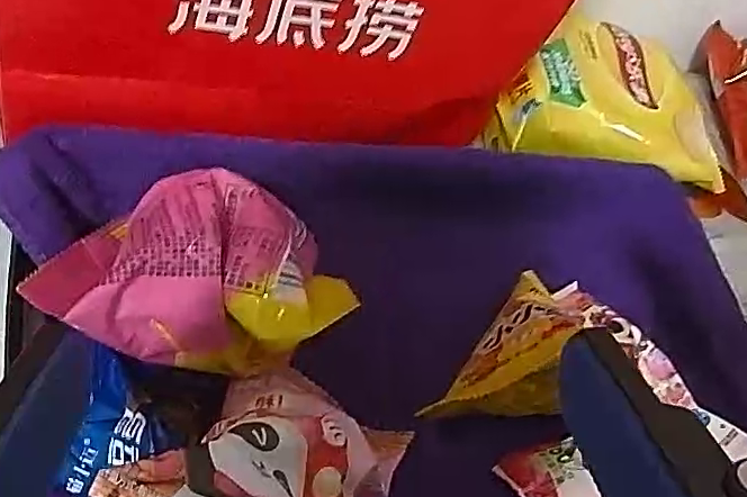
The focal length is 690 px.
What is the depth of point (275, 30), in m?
0.258
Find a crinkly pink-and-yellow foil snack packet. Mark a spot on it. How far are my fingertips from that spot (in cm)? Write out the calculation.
Where the fingertips would meet: pixel (323, 330), depth ~ 13.1 cm
Crinkly pink-and-yellow foil snack packet: pixel (187, 277), depth ~ 19.8 cm
Ahead = object depth - fingertip depth = 19.8 - 13.1 = 6.7 cm
Right of the fingertips ~ -4.0 cm
Down from the fingertips ~ 0.2 cm
Straight-line distance = sqrt(ahead**2 + right**2 + down**2) = sqrt(6.7**2 + (-4.0)**2 + 0.2**2) = 7.8 cm
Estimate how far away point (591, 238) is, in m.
0.342
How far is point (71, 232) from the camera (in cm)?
23.5
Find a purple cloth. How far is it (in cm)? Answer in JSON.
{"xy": [451, 226], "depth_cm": 31.9}
